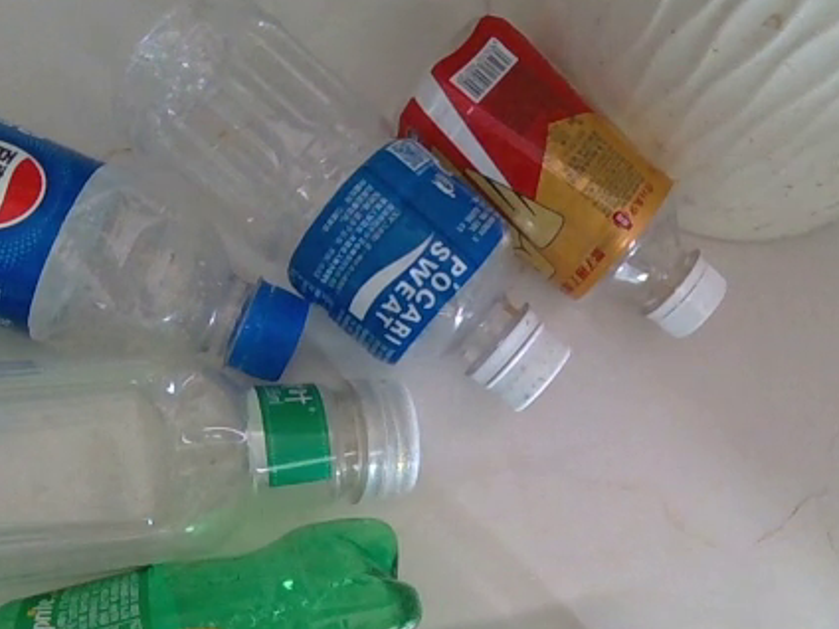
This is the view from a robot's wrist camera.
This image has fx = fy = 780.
Query: The blue Pocari bottle at (382, 238) is the goal: which vertical direction on screen gets the green bottle at (317, 618) there?
Result: up
Query: Is the blue Pocari bottle at (382, 238) narrow enough to fit between fingers with a 20 mm opening? Reply YES or NO.
Result: NO
